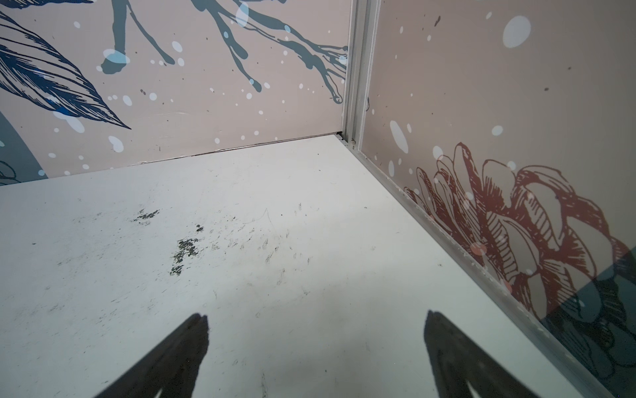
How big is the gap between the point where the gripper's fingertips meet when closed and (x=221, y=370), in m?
0.130

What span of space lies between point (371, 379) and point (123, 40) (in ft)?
1.658

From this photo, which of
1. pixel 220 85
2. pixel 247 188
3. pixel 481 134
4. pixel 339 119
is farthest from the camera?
pixel 339 119

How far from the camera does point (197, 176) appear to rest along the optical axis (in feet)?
1.190

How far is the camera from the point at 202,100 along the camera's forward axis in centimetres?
40.7

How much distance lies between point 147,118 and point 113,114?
0.151 feet

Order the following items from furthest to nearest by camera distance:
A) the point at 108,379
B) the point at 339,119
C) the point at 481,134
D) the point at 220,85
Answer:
the point at 339,119 > the point at 220,85 > the point at 481,134 > the point at 108,379

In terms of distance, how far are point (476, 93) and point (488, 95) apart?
0.047ft

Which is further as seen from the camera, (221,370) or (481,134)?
(481,134)

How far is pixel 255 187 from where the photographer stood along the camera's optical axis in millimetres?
346

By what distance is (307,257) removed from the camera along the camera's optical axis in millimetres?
250

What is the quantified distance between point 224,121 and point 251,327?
14.38 inches

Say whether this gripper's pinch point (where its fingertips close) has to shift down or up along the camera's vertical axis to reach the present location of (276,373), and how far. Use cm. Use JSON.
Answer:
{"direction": "down", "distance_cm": 7.7}

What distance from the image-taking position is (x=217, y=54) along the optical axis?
1.243 ft

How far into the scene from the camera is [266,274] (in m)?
0.233

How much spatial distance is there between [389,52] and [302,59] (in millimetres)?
159

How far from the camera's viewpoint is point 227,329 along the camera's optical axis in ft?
0.635

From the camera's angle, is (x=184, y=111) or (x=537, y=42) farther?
(x=184, y=111)

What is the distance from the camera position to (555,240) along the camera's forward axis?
21.3cm

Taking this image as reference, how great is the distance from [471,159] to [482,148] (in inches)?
0.74

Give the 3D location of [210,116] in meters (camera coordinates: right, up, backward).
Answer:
(-0.202, 0.140, -0.425)

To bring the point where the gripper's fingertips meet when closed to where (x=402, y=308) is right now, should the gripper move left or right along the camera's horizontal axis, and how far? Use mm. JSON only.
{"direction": "right", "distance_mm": 81}

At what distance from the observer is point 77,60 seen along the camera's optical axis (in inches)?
12.85

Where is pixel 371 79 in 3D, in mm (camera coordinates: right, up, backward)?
(106, 213, -437)

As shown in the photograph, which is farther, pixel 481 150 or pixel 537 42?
pixel 481 150

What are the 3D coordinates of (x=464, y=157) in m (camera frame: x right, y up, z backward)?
(0.187, 0.045, -0.283)

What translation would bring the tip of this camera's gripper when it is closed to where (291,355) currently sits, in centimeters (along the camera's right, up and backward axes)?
(-2.0, -7.0, -8.5)
